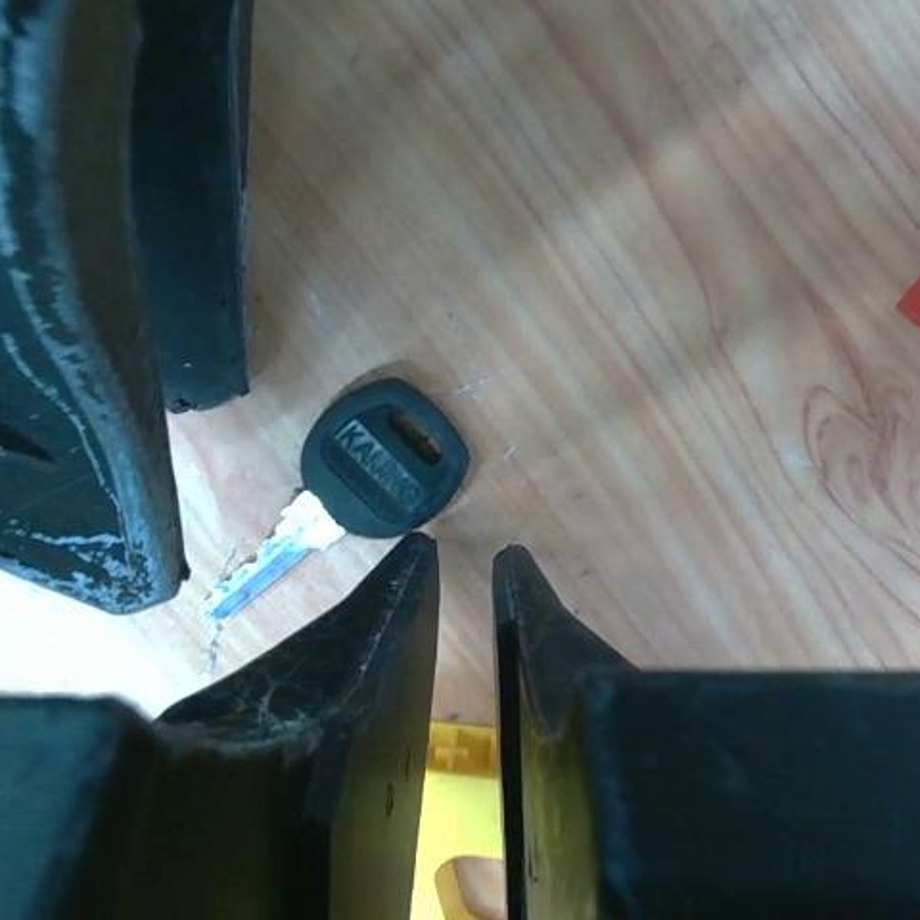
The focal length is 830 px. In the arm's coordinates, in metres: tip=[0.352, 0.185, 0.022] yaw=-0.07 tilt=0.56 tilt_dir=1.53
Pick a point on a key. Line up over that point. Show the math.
Key: pixel (382, 451)
Spot straight below the gripper: (465, 540)
Offset right in the picture ≈ -0.014 m
Offset up in the picture ≈ 0.019 m
Picture right, in the arm's axes = (cos(yaw), sin(yaw)) = (cos(-0.07), sin(-0.07)) = (0.998, -0.070)
Picture up, in the arm's axes = (-sin(yaw), cos(yaw)) = (0.070, 0.998)
Move = offset right * picture right + offset up * picture up = -0.014 * (0.998, -0.070) + 0.019 * (0.070, 0.998) = (-0.013, 0.020) m
New position = tip + move = (0.352, 0.185) + (-0.013, 0.020) = (0.339, 0.205) m
Length of the move = sqrt((-0.013)^2 + 0.020^2) = 0.024 m
Lined up to begin with (within 0.02 m)? 0.024 >= 0.02, so no
